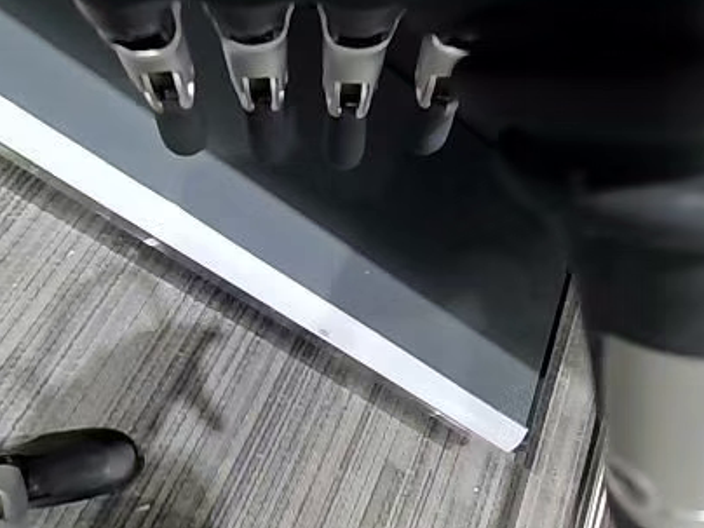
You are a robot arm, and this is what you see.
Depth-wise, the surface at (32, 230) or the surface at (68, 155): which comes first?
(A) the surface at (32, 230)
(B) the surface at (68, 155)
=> B
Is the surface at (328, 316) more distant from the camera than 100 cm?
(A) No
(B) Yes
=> A
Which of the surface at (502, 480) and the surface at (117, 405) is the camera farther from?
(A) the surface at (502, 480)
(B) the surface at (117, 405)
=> A
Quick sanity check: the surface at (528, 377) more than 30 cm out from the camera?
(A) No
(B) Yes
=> B
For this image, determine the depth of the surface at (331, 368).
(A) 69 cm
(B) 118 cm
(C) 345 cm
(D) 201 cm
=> A
